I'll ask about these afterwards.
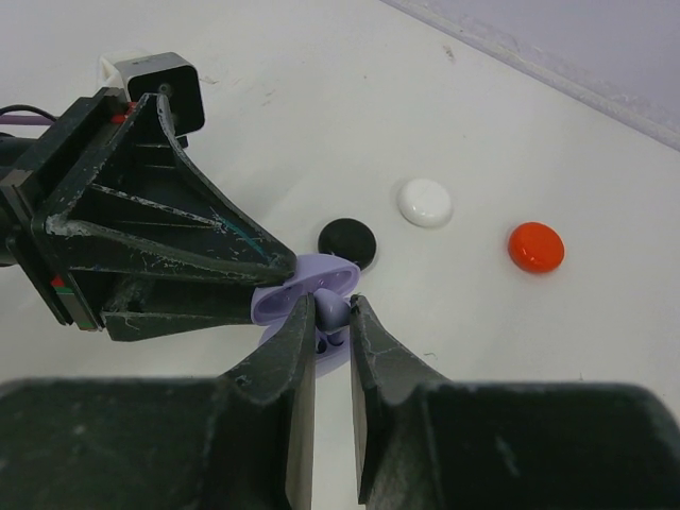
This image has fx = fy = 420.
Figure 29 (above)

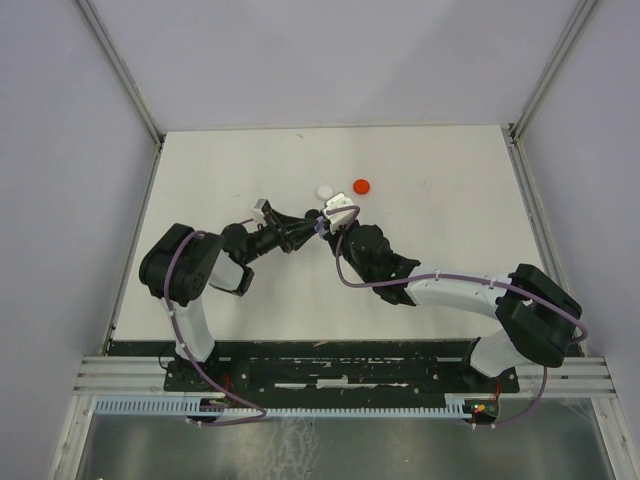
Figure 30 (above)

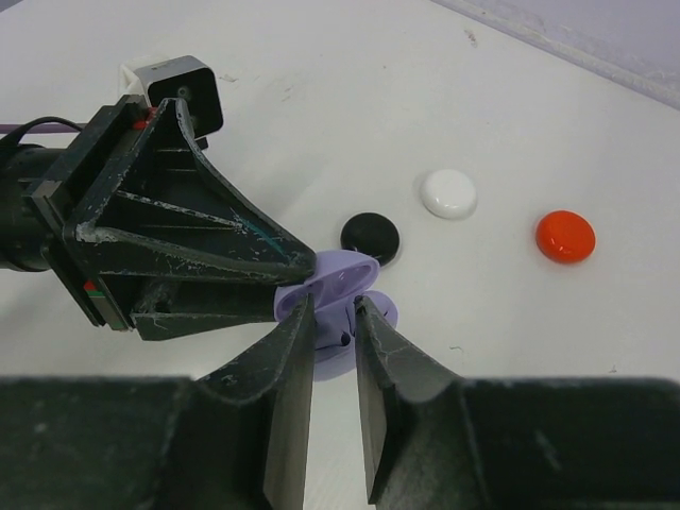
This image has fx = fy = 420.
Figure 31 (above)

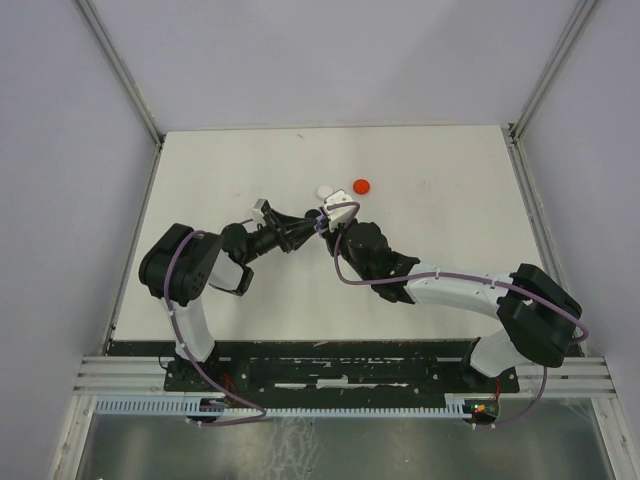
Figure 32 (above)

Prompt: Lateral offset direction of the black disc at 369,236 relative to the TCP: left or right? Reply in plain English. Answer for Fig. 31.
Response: Relative to the gripper, the black disc at 369,236 is on the right.

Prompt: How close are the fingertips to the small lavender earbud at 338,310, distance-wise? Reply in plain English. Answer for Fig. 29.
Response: Distance from the claw tips to the small lavender earbud at 338,310 is estimated at 0.2 inches.

